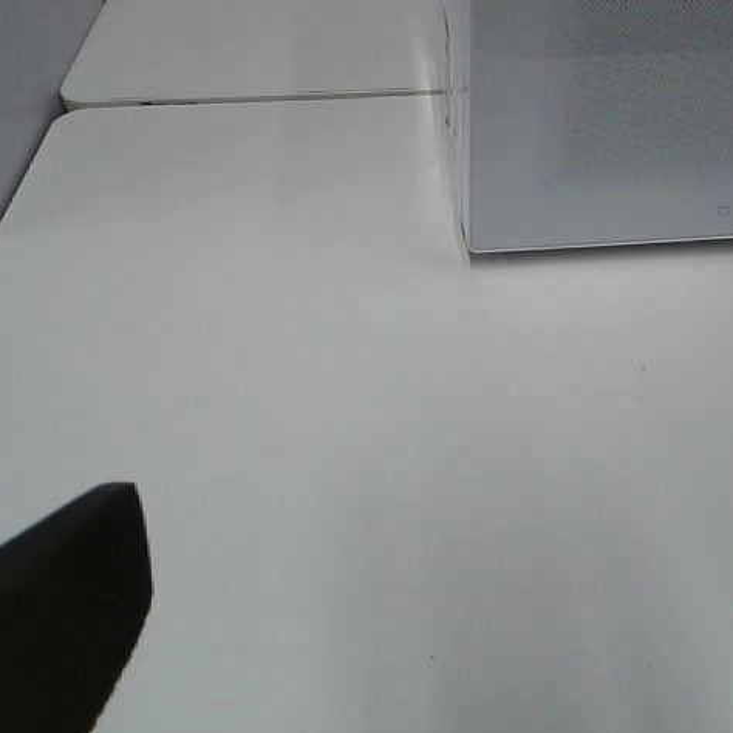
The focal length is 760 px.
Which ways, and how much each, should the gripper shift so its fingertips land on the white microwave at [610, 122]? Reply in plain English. To get to the white microwave at [610, 122]: 9.7 cm to the right, 3.0 cm up and 36.5 cm forward.
